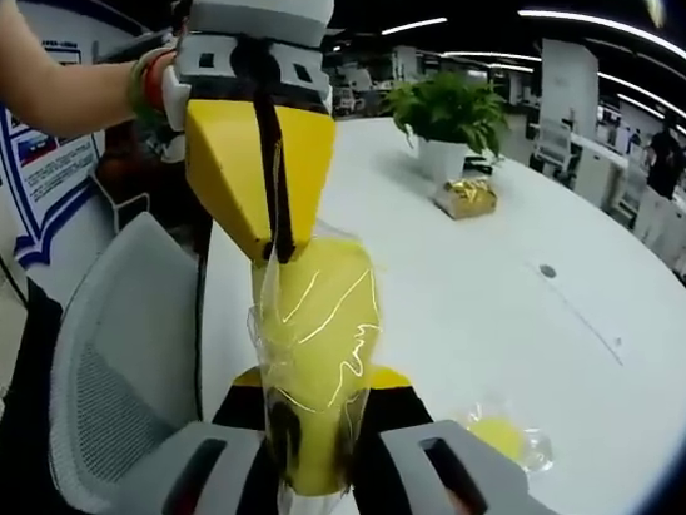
I'd like the distance from the camera to the potted plant @ (x=452, y=118).
Answer:
Roughly 57.5 cm
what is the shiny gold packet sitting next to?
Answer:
it's on the white table next to the plant in the white pot.
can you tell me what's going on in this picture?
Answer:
in an office, yellow and black grippers are holding a yellow item in clear plastic wrapping by a white table, with a leafy plant and a gold packet further back and someone's arm at the upper left.
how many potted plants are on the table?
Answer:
there is one potted plant on the table.
